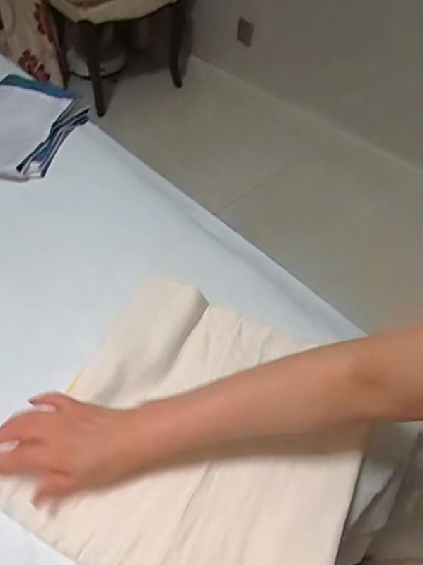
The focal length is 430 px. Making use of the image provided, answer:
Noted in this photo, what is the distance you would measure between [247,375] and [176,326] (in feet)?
0.595

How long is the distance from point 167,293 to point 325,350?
0.242 m

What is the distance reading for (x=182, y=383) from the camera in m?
0.545

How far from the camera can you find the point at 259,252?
2.414ft

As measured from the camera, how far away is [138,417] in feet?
1.387

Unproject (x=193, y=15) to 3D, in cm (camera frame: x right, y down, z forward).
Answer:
(-9.0, -126.7, 208.1)

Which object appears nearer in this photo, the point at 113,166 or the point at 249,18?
the point at 113,166

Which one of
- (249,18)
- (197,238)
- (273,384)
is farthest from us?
(249,18)

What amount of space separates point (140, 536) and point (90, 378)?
0.608 ft

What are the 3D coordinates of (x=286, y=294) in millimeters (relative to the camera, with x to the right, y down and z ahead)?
(117, 20, 683)

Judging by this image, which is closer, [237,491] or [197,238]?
[237,491]

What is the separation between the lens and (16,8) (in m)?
1.773

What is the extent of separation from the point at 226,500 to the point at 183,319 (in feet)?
0.745

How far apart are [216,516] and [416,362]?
0.877ft

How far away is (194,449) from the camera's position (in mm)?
422

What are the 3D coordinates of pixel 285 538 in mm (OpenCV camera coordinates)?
(75, 263, 437)

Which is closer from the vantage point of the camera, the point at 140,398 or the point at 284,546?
the point at 284,546

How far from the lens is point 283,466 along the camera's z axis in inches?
18.29

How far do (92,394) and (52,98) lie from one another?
0.668 m

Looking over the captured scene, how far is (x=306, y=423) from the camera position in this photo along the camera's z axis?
0.395m

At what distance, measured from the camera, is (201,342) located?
22.52 inches

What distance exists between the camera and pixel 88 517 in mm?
432

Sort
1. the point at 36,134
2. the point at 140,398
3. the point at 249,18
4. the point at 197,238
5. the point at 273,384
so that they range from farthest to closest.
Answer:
the point at 249,18, the point at 36,134, the point at 197,238, the point at 140,398, the point at 273,384
